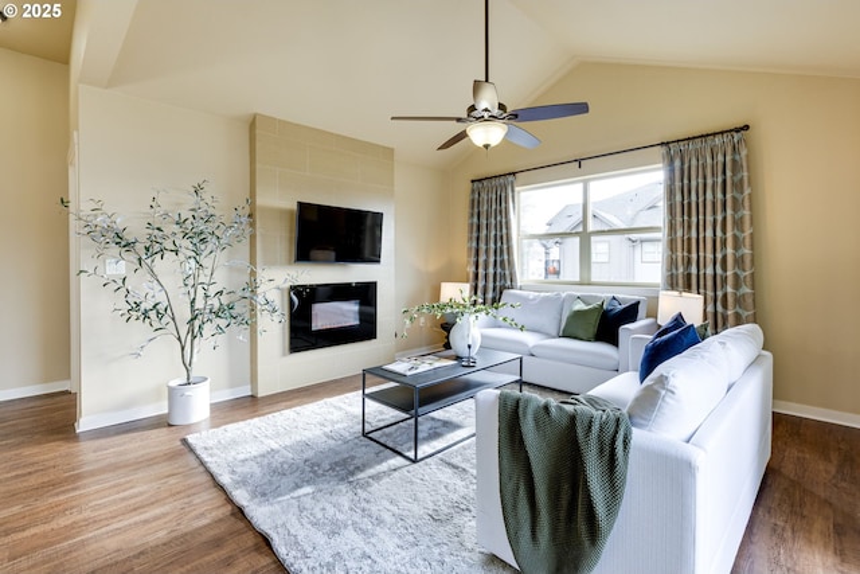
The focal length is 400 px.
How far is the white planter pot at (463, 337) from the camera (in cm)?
315.8
